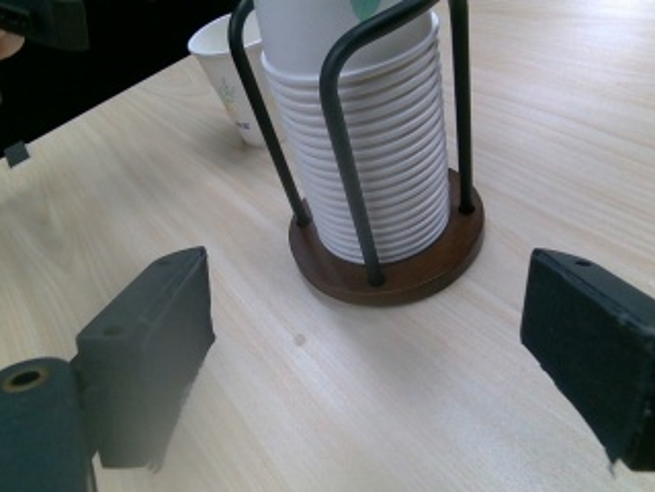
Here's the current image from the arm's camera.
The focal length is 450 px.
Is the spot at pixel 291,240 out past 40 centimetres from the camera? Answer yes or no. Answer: No
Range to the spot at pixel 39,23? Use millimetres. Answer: 200
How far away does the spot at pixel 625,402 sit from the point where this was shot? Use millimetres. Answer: 67
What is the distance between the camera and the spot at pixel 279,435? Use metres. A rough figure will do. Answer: 0.19
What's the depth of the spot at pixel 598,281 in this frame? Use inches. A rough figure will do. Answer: 3
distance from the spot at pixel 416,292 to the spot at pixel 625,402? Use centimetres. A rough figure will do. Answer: 14
